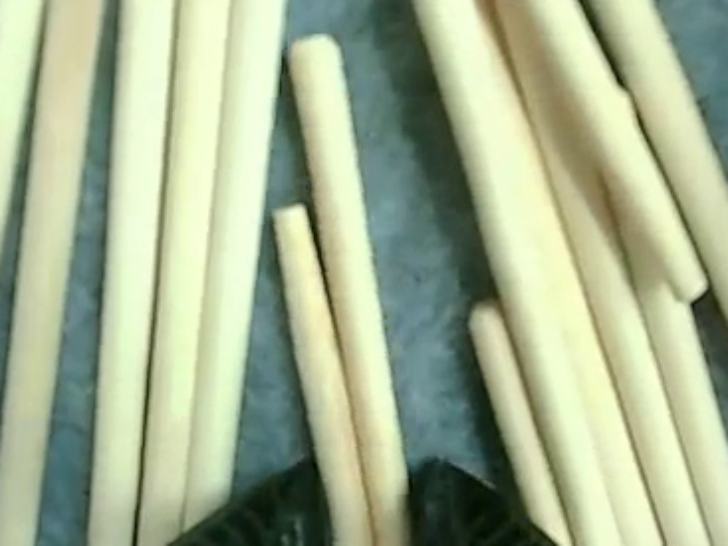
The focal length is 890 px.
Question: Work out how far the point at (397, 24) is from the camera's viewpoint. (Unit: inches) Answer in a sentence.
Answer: I'd say 4.0 in.

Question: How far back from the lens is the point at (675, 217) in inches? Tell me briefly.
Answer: About 4.0 in.

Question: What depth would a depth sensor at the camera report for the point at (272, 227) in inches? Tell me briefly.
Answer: Looks like 4.3 in.

